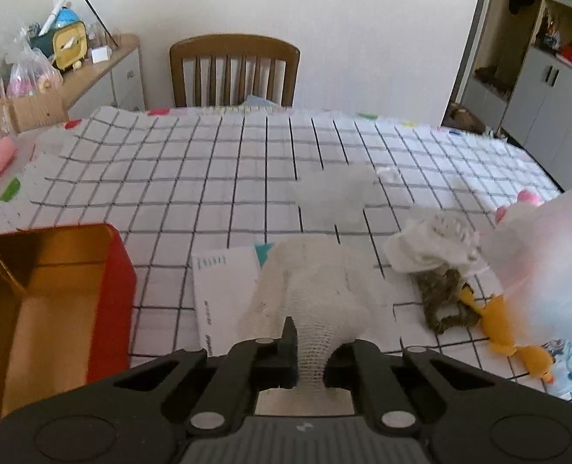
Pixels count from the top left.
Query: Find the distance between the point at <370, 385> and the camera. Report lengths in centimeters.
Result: approximately 7.3 centimeters
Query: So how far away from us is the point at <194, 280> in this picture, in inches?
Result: approximately 10.6 inches
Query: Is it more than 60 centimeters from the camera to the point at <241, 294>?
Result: nope
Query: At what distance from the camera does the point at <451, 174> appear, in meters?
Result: approximately 0.464 meters
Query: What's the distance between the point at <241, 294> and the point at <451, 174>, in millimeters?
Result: approximately 389 millimeters
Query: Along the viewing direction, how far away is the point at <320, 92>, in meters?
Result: approximately 1.205 meters
